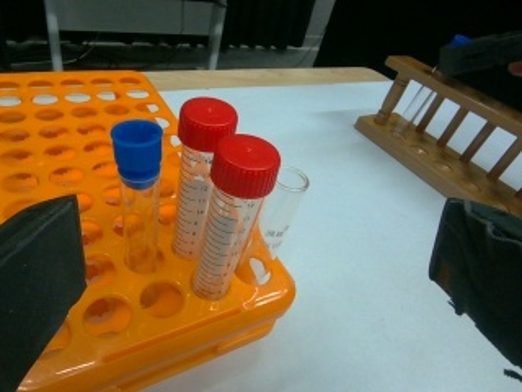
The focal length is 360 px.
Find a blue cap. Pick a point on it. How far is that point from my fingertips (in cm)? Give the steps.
Where the fingertips would meet: at (253, 220), depth ≈ 11.4 cm
Blue cap: at (136, 134), depth ≈ 11.5 cm
Ahead = object depth - fingertip depth = 11.5 - 11.4 = 0.1 cm
Right of the fingertips ≈ -3.8 cm
Down from the fingertips ≈ -2.8 cm
Distance = √(ahead² + right² + down²) = √(0.1² + (-3.8)² + (-2.8)²) = 4.7 cm
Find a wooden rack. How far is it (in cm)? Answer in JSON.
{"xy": [442, 165], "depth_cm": 35.8}
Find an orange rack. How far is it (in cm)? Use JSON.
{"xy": [142, 330], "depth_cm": 13.6}
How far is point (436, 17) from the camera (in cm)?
107.4
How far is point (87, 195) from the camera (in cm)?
18.8
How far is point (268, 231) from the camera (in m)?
0.145
